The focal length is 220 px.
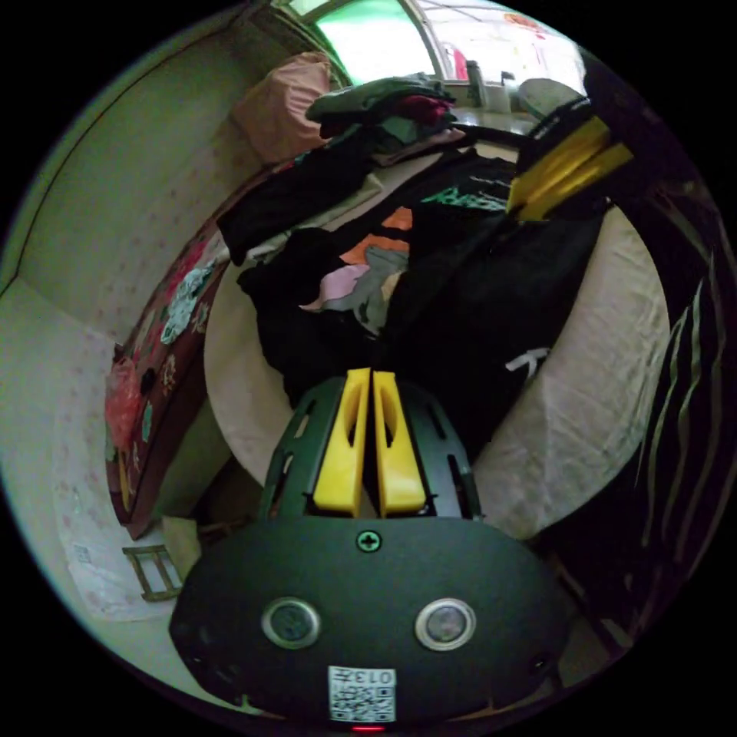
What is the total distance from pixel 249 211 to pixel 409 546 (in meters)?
0.561

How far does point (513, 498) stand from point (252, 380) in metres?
0.349

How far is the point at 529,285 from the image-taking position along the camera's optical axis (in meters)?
0.184

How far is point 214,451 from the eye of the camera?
0.836 metres

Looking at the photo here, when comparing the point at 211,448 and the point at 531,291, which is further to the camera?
the point at 211,448

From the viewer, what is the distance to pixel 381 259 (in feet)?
0.908

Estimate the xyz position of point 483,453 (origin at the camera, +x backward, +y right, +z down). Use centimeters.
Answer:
(-17.2, 10.0, 7.1)

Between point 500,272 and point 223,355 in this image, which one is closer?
point 500,272

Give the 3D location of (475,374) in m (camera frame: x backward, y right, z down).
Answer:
(-0.176, 0.091, 0.000)

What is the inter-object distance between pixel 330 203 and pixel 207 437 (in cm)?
96.4

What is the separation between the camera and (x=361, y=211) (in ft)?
1.117

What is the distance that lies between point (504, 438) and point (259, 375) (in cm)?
31.3

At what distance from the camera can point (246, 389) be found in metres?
0.293

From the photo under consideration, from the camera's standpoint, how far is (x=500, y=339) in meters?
0.176

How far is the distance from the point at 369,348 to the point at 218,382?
0.285 m

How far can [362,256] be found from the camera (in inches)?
11.43

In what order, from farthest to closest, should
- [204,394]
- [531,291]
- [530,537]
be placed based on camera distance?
[204,394]
[531,291]
[530,537]

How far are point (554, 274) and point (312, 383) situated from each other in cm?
30.9

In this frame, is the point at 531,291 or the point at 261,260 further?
the point at 261,260

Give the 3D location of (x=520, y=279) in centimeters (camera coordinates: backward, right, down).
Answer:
(-19.0, 16.3, -10.3)

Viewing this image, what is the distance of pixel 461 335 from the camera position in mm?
189

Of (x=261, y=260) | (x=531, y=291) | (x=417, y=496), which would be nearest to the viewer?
(x=417, y=496)

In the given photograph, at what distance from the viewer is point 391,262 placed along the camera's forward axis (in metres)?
0.270
